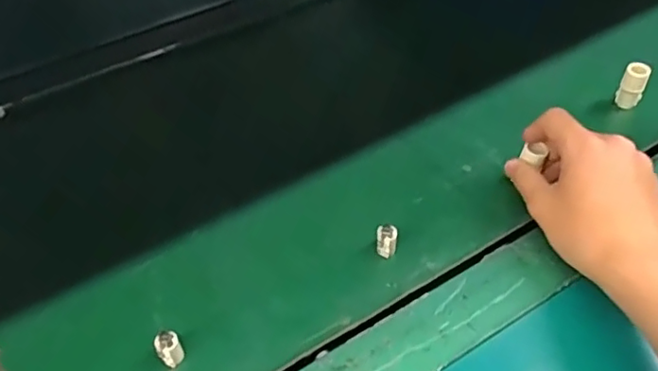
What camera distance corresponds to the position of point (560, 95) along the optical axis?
55.8 cm

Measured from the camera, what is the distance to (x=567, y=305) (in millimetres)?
395

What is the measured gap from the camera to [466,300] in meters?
0.404

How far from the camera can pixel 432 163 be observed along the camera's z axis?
50.6cm

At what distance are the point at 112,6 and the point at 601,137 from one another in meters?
1.150

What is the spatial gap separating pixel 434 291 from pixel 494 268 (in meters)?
0.049

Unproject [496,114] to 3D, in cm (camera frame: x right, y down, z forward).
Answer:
(15.5, -6.5, 54.4)

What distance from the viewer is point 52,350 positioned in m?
0.403

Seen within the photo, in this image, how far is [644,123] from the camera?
54.6cm

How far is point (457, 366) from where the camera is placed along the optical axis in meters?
0.373

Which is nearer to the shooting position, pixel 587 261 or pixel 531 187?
pixel 587 261

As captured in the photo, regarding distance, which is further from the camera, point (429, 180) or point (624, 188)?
point (429, 180)

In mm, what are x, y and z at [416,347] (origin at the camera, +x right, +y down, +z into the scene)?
(57, 106, 383)

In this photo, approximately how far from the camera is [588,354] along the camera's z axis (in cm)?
37.2

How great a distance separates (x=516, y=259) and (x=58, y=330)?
33.0cm

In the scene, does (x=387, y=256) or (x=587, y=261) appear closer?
(x=587, y=261)

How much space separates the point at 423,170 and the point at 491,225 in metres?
0.077

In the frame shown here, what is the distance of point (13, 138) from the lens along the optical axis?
2.054ft

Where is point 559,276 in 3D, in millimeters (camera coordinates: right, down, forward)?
(161, 64, 410)

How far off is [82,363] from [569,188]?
0.345 m

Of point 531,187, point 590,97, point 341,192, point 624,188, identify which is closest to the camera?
point 624,188

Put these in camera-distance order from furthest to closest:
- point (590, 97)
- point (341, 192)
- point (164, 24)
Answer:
point (164, 24), point (590, 97), point (341, 192)

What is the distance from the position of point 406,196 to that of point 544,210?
0.365 ft
